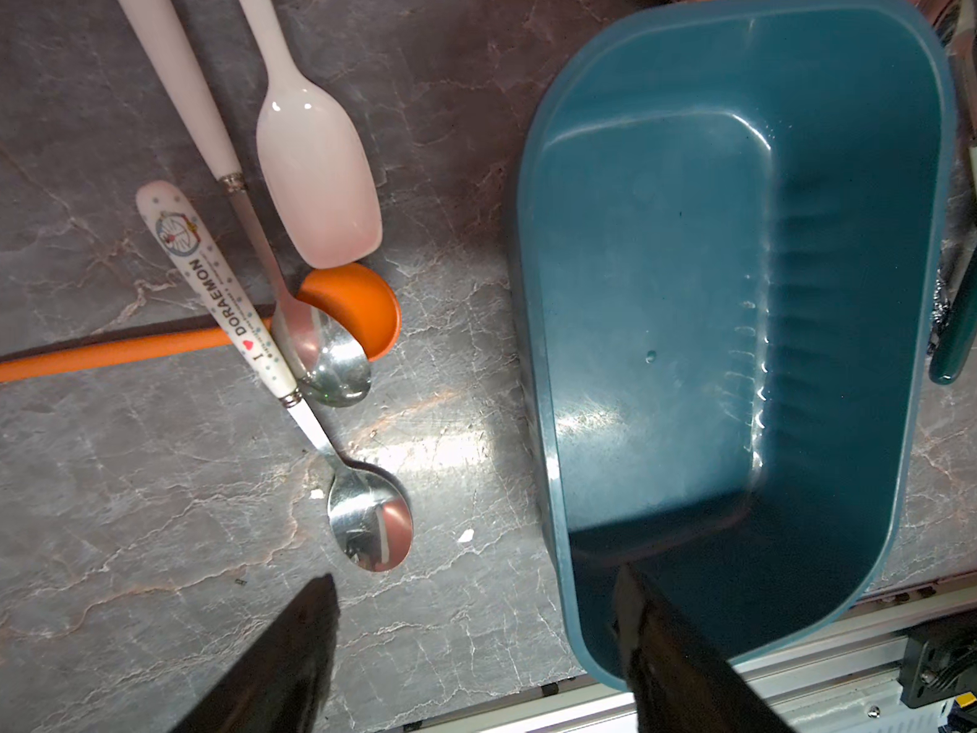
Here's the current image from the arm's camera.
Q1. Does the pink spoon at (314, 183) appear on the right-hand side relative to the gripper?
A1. No

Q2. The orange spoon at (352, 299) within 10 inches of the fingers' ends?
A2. Yes

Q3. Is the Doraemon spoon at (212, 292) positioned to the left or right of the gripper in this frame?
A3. Left

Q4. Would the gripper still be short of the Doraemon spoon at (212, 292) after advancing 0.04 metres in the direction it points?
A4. Yes

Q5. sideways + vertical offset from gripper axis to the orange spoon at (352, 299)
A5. 5.1 centimetres left / 3.2 centimetres up

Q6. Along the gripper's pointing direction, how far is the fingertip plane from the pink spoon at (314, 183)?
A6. 10.5 centimetres

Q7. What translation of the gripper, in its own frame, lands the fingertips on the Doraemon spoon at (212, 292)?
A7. 9.6 centimetres left / 4.0 centimetres up / 8.1 centimetres forward

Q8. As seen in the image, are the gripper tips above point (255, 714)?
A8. Yes

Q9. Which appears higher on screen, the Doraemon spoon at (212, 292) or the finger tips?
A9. The Doraemon spoon at (212, 292)

